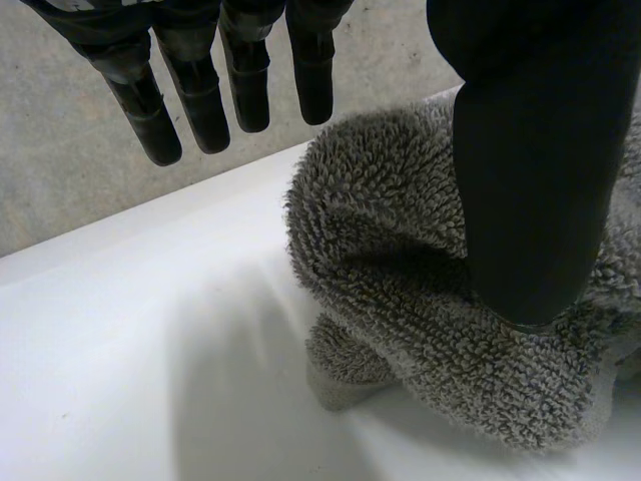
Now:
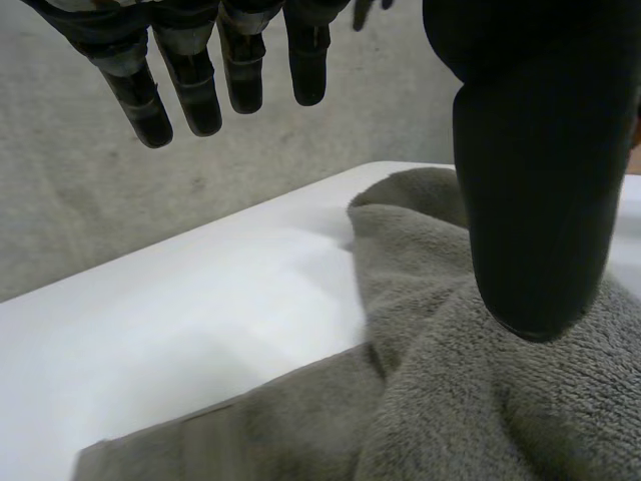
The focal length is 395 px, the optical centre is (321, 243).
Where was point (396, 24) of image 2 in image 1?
out of view
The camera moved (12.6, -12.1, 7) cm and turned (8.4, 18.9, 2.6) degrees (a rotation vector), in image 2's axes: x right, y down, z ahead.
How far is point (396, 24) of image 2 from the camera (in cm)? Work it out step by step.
In image 1: out of view, so can't triangulate
Depth ≈ 91.5 cm
